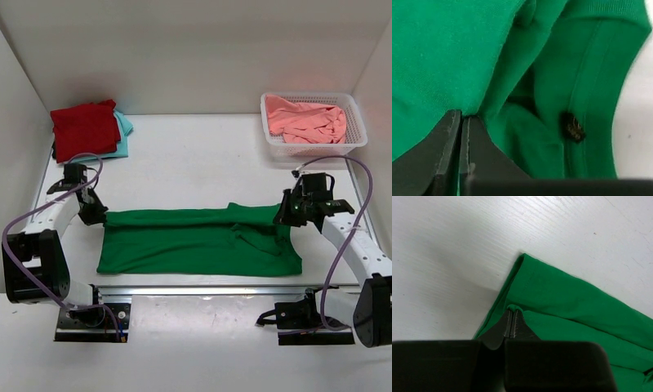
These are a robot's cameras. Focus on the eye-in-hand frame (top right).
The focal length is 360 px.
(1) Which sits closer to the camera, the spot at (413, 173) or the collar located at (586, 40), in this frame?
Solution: Going with the spot at (413, 173).
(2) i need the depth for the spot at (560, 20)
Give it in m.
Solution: It's about 0.188 m away.
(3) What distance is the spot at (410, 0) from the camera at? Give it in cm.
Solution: Somewhere near 18.4 cm.
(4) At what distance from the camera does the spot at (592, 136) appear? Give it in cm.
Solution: 21.2 cm or so.
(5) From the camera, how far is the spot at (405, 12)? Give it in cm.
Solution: Close to 18.5 cm.
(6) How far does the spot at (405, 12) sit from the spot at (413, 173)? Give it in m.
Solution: They're about 0.125 m apart.
